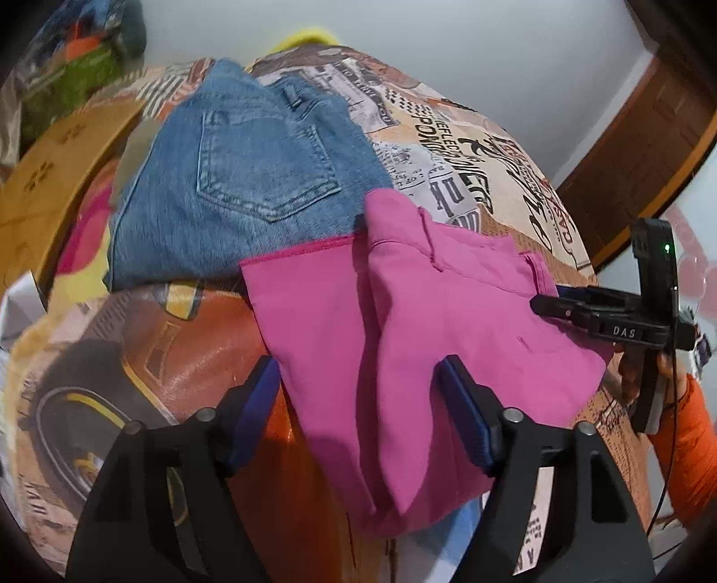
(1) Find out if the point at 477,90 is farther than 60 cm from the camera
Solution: Yes
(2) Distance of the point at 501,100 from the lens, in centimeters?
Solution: 122.0 cm
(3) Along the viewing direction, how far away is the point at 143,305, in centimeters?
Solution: 14.1 cm
